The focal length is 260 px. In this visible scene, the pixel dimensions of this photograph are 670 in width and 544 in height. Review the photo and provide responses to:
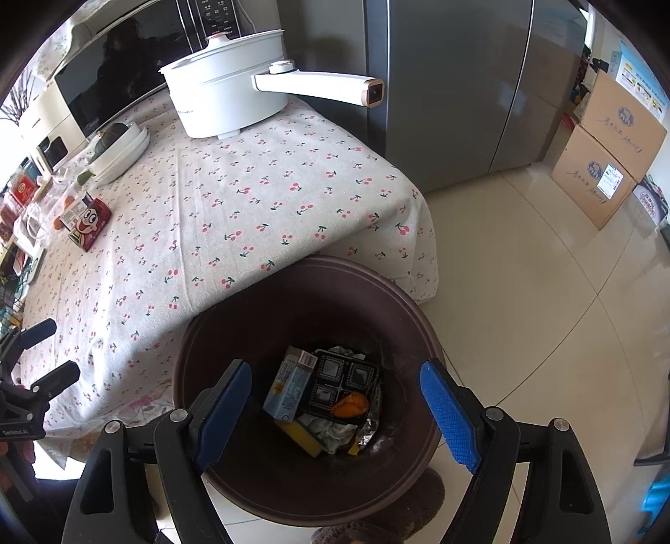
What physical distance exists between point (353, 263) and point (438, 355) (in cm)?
11.8

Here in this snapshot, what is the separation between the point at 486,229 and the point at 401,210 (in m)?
0.49

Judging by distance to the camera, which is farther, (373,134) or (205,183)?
(373,134)

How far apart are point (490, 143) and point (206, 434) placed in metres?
0.80

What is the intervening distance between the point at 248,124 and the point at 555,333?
81.2cm

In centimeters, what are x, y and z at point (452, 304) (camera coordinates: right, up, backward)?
(25.2, -2.2, -52.3)

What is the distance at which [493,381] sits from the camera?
447 mm

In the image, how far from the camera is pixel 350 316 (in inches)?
13.36

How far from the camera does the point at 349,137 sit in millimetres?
323

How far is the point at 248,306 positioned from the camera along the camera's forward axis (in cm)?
27.4

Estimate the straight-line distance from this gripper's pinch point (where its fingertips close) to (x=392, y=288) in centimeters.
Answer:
12.4

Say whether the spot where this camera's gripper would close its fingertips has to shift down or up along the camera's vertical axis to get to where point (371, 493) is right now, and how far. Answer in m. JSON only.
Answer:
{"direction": "down", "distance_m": 0.135}

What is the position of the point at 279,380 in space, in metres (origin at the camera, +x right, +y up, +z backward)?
(-0.091, -0.138, -0.391)

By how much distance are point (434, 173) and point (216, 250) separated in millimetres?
543

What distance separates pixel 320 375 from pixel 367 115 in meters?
0.52

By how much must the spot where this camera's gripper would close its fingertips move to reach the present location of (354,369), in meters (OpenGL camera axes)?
(0.029, -0.096, -0.310)

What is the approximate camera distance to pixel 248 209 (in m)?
0.26

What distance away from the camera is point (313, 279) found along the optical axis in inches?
10.89

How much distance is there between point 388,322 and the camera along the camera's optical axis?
27.6cm

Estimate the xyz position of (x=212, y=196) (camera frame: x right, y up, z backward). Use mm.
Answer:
(-156, 122, -280)

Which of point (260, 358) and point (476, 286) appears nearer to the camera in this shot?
point (260, 358)

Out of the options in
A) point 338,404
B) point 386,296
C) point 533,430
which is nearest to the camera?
point 533,430

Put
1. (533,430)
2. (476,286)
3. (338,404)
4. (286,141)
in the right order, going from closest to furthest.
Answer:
(533,430) → (286,141) → (338,404) → (476,286)

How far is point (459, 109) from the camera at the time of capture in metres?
0.40

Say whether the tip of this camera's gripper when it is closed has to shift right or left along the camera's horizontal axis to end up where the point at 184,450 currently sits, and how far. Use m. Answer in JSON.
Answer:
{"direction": "left", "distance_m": 0.044}

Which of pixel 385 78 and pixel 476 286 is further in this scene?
pixel 476 286

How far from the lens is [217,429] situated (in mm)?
72
